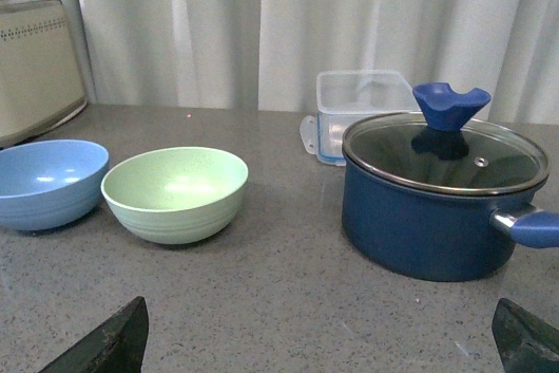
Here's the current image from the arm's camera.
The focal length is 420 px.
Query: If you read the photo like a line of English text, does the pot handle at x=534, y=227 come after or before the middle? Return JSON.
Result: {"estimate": "after"}
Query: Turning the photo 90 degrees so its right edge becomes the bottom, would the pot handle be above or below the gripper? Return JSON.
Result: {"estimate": "below"}
